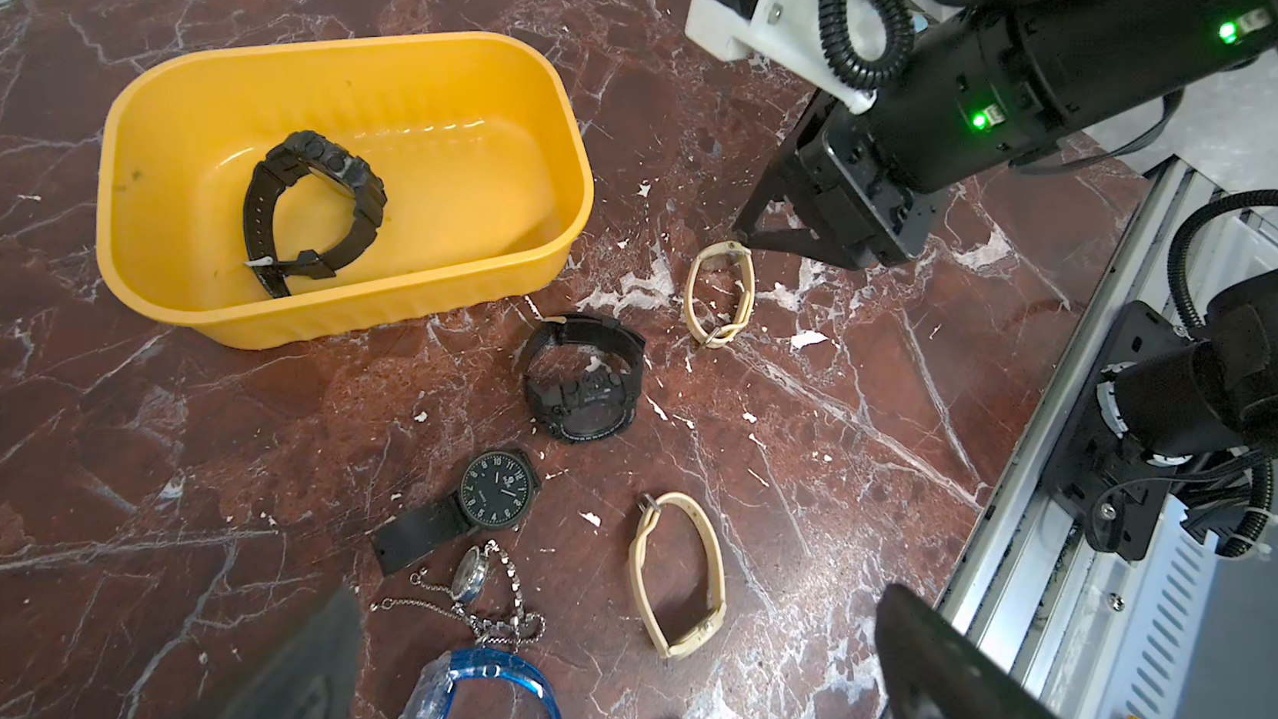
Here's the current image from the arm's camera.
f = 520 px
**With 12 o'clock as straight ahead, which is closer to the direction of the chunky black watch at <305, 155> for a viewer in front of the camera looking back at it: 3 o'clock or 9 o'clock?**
3 o'clock

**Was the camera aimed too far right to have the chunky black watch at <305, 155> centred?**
yes

